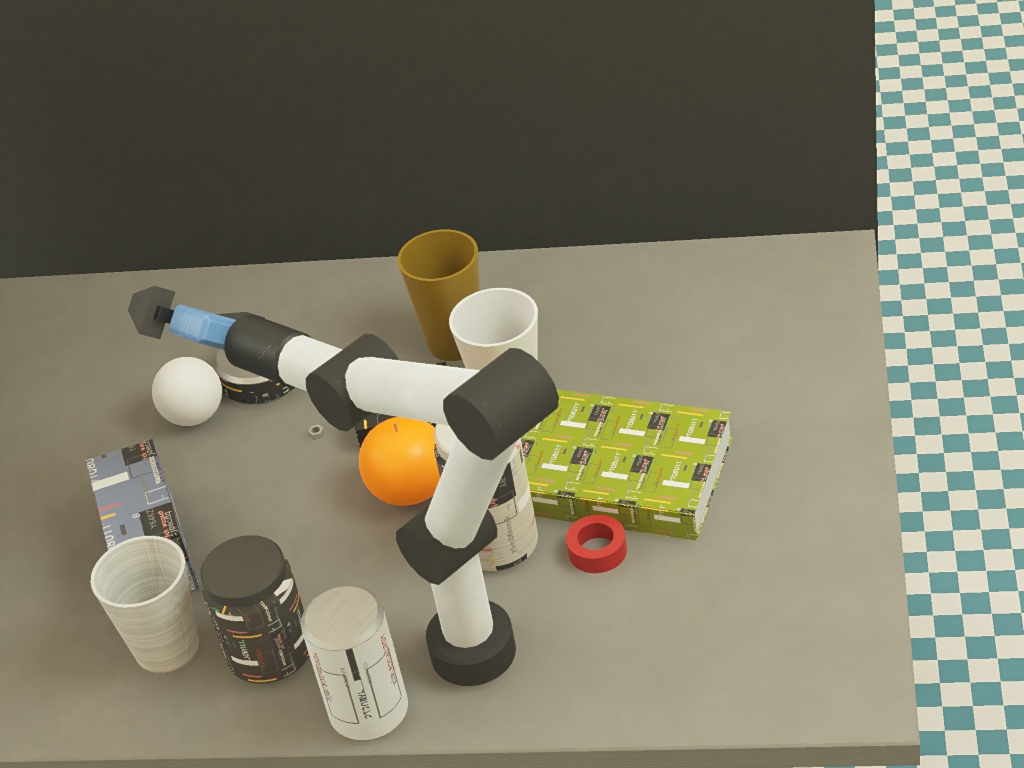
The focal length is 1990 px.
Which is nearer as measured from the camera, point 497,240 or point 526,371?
point 526,371

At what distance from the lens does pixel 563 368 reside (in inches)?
75.72

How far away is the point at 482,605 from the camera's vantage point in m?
1.614

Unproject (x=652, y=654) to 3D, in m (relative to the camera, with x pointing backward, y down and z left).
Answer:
(-1.647, 0.224, -0.116)

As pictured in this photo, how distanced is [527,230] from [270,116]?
1.024ft

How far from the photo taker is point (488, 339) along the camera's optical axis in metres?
1.902

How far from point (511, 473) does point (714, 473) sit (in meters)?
0.211

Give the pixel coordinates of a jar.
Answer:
[255, 608]

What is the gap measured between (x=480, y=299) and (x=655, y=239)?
40.5 cm

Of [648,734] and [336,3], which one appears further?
[336,3]

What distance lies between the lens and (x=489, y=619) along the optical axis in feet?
5.356

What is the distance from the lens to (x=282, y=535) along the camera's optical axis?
1807 millimetres

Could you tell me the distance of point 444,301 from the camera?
6.202 feet

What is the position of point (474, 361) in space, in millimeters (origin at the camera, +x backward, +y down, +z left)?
(-1839, -21, 35)

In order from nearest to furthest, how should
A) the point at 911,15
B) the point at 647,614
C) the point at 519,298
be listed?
the point at 647,614, the point at 519,298, the point at 911,15

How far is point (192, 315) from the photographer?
1649 mm

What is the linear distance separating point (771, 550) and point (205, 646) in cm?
49.5

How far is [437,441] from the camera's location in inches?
65.41
